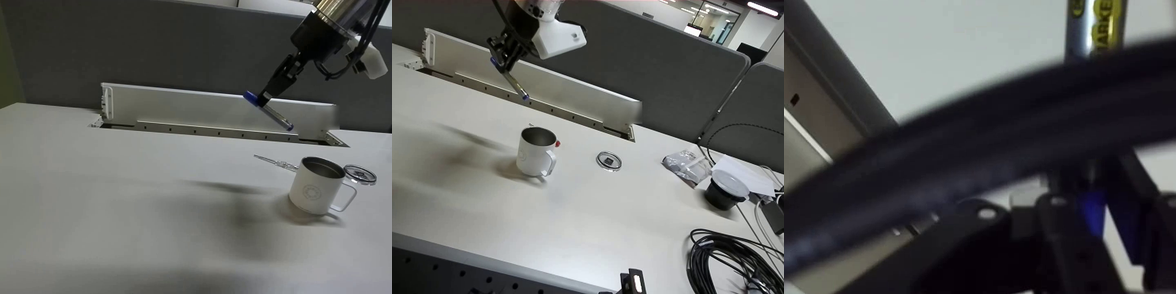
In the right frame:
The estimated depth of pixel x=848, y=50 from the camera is 43.0 centimeters.
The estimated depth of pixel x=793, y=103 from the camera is 57.0 centimeters.
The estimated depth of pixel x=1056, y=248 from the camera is 10.1 centimeters.
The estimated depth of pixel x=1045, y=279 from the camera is 11.0 centimeters.
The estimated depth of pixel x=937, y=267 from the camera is 10.2 centimeters.
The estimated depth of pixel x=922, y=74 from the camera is 43.4 centimeters.
